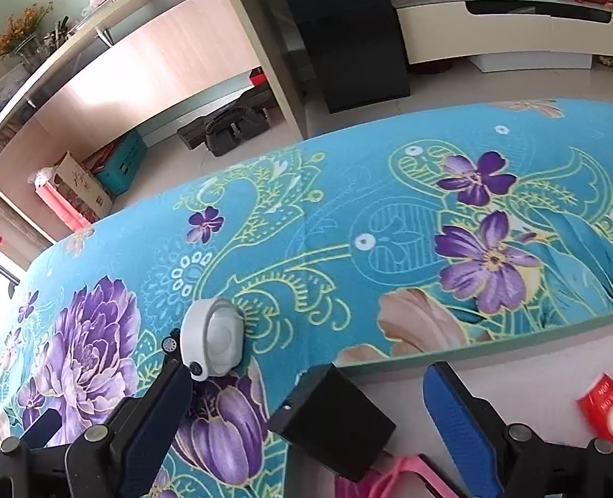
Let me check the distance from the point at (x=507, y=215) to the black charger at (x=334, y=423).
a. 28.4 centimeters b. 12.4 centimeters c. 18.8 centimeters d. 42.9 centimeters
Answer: c. 18.8 centimeters
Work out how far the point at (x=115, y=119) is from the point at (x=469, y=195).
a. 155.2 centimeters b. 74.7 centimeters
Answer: a. 155.2 centimeters
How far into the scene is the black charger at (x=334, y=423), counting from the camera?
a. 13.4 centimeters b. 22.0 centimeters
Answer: a. 13.4 centimeters
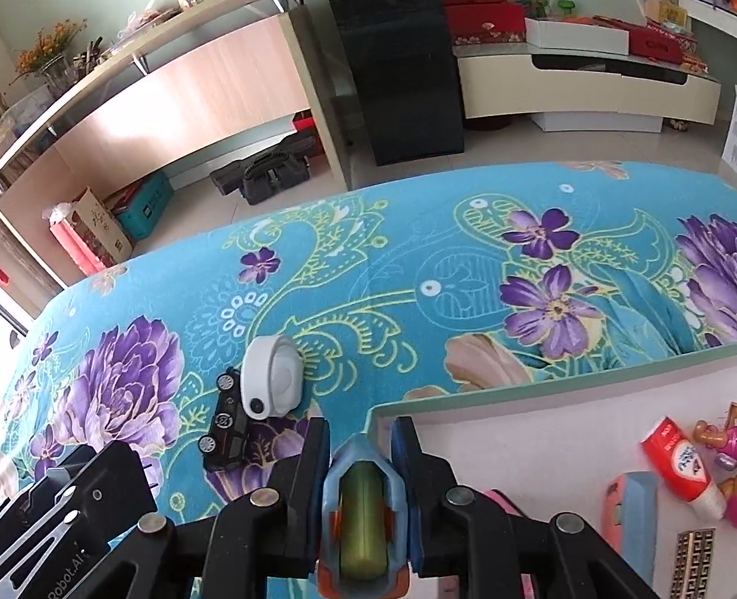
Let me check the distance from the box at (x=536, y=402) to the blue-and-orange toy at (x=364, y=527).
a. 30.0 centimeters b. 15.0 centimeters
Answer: b. 15.0 centimeters
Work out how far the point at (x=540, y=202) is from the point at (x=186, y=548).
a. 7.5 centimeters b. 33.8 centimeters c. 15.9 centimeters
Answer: b. 33.8 centimeters
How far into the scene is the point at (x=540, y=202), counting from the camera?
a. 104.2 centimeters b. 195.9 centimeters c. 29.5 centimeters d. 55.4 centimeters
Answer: c. 29.5 centimeters
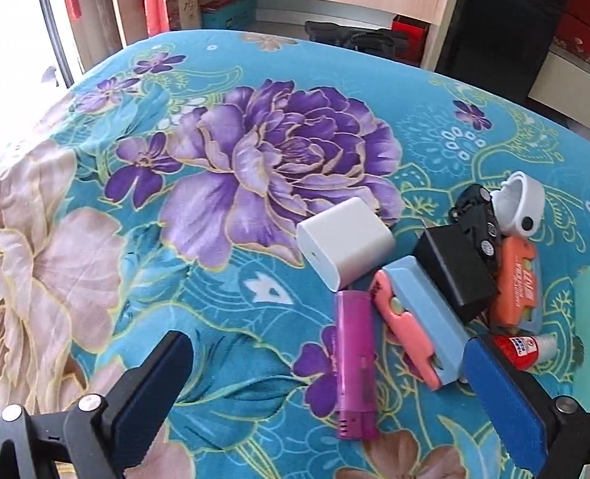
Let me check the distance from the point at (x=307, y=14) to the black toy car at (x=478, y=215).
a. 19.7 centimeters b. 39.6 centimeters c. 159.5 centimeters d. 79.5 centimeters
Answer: c. 159.5 centimeters
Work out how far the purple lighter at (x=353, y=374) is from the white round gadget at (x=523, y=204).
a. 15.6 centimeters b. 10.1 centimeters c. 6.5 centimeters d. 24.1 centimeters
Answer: a. 15.6 centimeters
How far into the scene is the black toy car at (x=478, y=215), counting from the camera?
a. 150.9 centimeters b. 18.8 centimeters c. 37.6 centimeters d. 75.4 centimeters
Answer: b. 18.8 centimeters
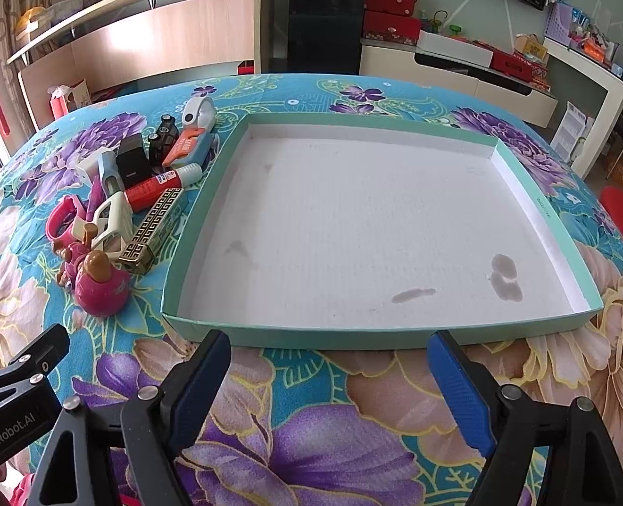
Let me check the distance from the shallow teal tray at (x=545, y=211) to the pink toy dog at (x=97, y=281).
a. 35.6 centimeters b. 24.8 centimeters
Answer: a. 35.6 centimeters
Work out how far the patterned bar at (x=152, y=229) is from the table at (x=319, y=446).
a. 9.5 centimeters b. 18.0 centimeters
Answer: b. 18.0 centimeters
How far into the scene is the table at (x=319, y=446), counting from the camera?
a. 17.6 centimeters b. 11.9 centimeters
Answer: b. 11.9 centimeters
